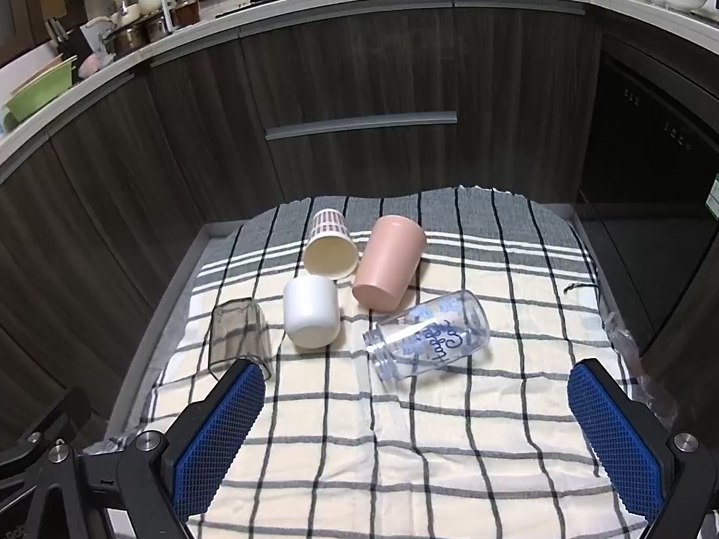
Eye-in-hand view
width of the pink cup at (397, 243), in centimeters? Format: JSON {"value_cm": 6.5}
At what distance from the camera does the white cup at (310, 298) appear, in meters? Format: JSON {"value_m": 0.401}
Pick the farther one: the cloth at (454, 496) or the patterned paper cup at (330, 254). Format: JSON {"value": "patterned paper cup"}
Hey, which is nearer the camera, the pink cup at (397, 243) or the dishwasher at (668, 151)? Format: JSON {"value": "pink cup"}
